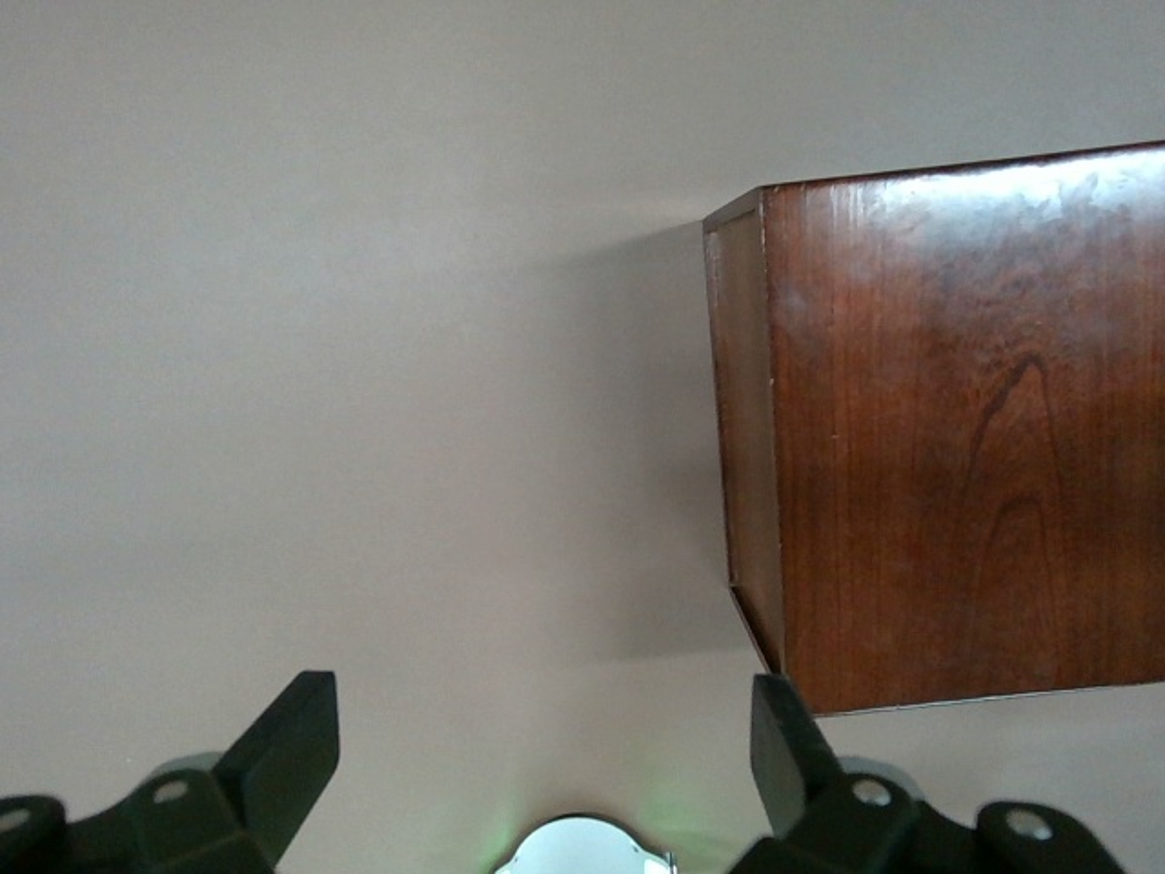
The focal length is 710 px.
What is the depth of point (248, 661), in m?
0.70
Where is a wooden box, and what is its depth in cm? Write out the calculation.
Location: (947, 428)
Edge pixels: (932, 170), (973, 696)
Size in the image = √((973 − 932)² + (696 − 170)²) = 528 px
Physical size ≈ 33.7 cm
Distance from the camera = focal length × physical size / size in the image = 710 × 33.7 / 528 = 45.3 cm
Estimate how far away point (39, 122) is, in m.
0.59
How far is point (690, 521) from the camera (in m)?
0.67
